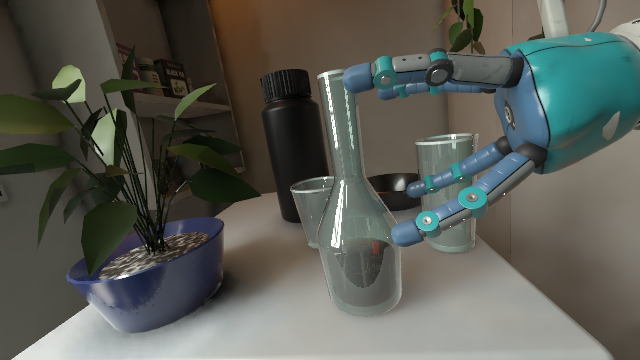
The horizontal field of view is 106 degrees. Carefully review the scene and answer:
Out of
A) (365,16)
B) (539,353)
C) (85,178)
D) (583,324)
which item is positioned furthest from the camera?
(365,16)

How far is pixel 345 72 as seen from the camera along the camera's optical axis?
14.6 cm

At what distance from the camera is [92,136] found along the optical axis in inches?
9.30

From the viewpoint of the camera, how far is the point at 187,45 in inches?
35.10

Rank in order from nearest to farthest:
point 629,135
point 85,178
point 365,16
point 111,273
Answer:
point 111,273
point 629,135
point 85,178
point 365,16

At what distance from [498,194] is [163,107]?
2.446 feet

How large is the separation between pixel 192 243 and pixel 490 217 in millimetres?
737

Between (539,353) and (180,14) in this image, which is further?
(180,14)

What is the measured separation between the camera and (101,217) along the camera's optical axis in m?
0.196

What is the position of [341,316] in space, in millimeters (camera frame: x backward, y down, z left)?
(-221, 124, -20)

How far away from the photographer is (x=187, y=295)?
0.248 meters

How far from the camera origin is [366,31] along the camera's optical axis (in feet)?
2.761

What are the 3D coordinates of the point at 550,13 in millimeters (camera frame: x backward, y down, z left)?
(-140, -96, -133)

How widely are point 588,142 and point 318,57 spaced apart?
869 millimetres

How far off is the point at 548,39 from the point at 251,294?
324 millimetres

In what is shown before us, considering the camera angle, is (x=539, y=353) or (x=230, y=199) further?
(x=230, y=199)

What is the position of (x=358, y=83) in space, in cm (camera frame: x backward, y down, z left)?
(-14.3, -5.7, -2.3)

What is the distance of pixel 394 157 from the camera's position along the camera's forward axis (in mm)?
927

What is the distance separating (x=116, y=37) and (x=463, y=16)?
870 mm

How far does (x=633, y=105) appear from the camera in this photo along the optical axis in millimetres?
119

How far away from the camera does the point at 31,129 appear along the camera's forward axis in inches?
6.86

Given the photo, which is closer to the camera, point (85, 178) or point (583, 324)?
point (583, 324)

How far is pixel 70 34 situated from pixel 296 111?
0.484 metres
